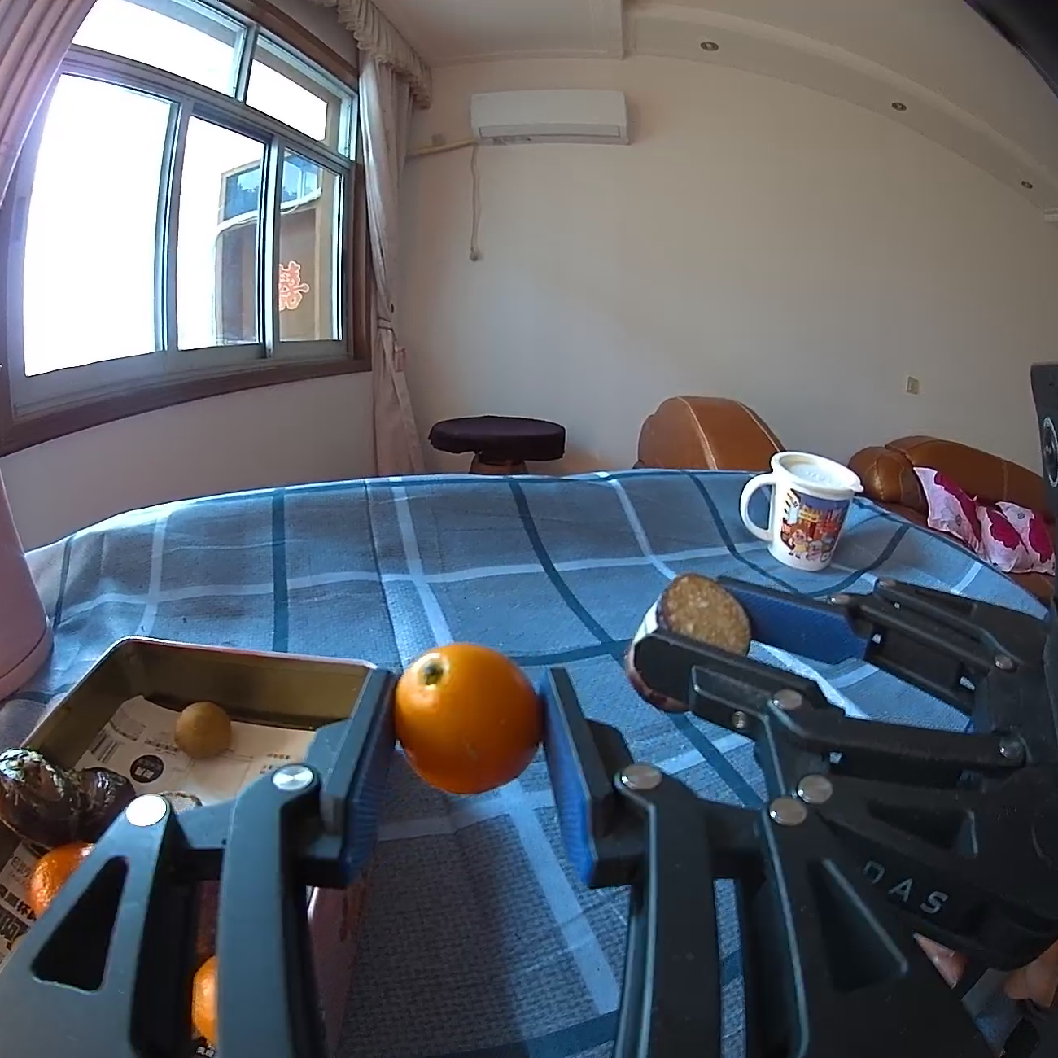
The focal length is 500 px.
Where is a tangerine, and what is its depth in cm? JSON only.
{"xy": [470, 721], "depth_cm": 9.7}
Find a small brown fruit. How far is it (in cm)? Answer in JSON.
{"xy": [203, 732], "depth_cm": 19.8}
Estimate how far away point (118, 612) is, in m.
0.30
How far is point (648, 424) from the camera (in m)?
1.91
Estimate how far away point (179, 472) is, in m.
1.22
